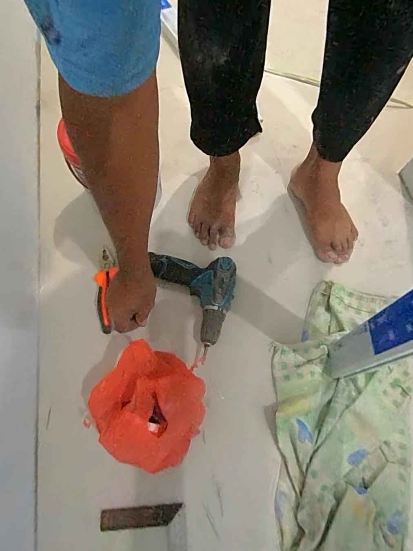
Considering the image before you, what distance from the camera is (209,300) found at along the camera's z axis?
62.6 cm

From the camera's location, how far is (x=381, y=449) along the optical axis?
0.55 metres

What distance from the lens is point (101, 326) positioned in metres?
0.64

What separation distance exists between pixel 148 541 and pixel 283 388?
1.067 feet

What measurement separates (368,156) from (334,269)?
50.1 centimetres

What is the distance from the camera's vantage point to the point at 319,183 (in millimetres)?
711

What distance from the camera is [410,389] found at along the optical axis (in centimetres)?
58.5

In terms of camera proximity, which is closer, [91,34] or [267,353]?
[91,34]

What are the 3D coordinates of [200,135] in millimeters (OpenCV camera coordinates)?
(-11, -289, 661)

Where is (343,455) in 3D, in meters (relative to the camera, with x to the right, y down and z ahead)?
(0.228, 0.301, 0.534)

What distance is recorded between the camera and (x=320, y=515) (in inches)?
19.54

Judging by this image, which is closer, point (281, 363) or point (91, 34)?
point (91, 34)

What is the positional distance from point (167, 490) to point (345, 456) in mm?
303

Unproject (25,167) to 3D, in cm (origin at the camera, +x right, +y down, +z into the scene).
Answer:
(-39.2, -23.4, 69.1)

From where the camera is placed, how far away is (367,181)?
805mm

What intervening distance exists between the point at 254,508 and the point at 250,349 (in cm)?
25.8

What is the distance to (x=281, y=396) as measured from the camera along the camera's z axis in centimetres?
58.5

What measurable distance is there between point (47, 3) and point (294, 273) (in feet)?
2.02

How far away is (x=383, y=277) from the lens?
27.00 inches

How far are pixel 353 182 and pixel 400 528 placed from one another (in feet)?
2.32

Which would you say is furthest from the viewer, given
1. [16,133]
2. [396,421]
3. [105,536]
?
[16,133]

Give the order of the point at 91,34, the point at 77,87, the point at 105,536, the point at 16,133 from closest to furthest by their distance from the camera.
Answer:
the point at 91,34
the point at 77,87
the point at 105,536
the point at 16,133
